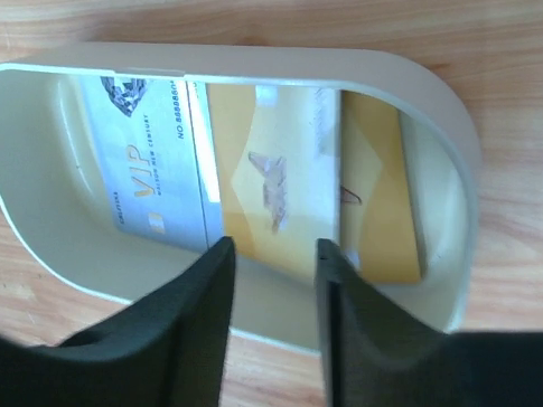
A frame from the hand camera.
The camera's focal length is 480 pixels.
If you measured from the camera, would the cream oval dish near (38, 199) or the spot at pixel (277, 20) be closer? spot at pixel (277, 20)
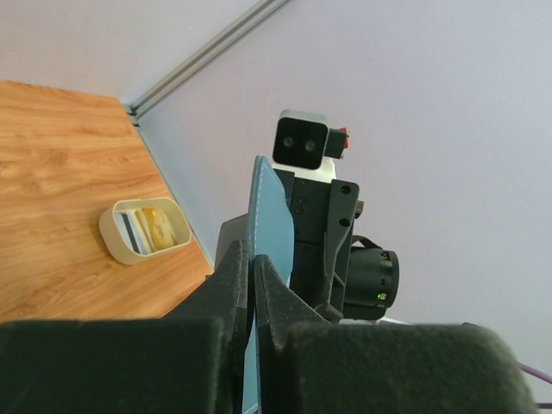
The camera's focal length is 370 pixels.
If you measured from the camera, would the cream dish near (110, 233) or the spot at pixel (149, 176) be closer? cream dish near (110, 233)
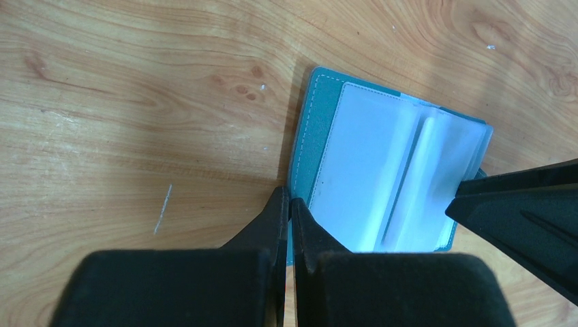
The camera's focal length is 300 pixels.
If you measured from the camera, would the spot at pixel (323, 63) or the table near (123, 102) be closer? table near (123, 102)
